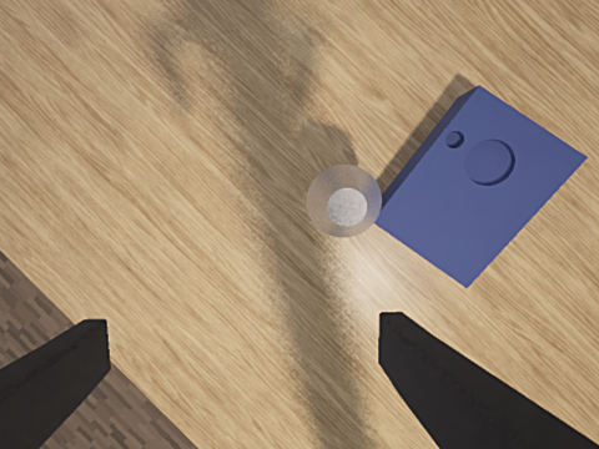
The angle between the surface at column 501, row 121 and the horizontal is 0°.
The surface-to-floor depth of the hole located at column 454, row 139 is 1.0 cm.
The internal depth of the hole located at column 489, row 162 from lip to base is 0.8 cm.
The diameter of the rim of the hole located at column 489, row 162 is 4.8 cm.
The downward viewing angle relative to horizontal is 80°.
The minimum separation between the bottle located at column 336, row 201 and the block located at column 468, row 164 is 1.1 cm.
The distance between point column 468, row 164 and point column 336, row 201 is 19.1 cm.
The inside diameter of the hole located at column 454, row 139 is 1.8 cm.
